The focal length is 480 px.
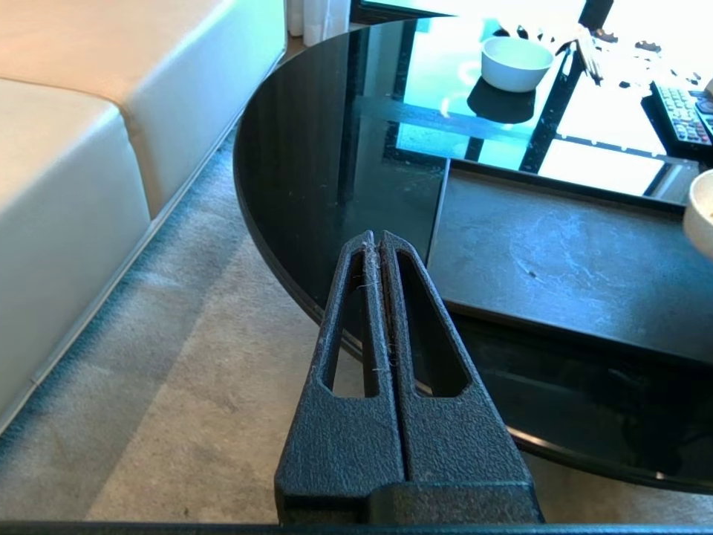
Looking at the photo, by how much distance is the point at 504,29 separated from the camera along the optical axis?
3.355 ft

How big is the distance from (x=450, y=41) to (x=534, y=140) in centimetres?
34.1

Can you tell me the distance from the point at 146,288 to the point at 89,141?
402mm

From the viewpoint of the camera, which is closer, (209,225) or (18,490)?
(18,490)

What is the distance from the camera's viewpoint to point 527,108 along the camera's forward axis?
79.8cm

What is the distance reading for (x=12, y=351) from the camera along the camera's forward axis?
0.650 m

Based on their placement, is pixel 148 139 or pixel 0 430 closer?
pixel 0 430

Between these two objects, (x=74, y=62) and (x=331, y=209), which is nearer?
(x=331, y=209)

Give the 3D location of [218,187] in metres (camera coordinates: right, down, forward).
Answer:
(-0.365, -0.209, 1.276)

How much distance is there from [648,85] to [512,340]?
685 millimetres

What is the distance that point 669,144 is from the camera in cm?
75.9

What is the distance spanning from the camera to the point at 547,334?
47.4 cm

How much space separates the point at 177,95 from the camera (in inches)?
37.42

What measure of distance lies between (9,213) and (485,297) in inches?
22.89

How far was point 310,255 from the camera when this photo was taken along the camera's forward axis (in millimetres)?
526

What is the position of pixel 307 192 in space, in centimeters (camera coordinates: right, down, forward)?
(-6.2, -9.2, 59.9)

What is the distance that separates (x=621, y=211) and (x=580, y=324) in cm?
20.9

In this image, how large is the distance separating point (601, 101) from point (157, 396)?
931 mm

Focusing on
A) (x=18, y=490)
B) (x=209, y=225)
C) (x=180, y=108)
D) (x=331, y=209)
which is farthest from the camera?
(x=209, y=225)

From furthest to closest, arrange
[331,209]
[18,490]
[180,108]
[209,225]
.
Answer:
[209,225], [180,108], [18,490], [331,209]

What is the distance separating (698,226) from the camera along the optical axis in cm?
47.6

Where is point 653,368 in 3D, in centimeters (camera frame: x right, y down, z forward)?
(27.8, 9.5, 46.6)

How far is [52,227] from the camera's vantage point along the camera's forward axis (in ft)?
2.210
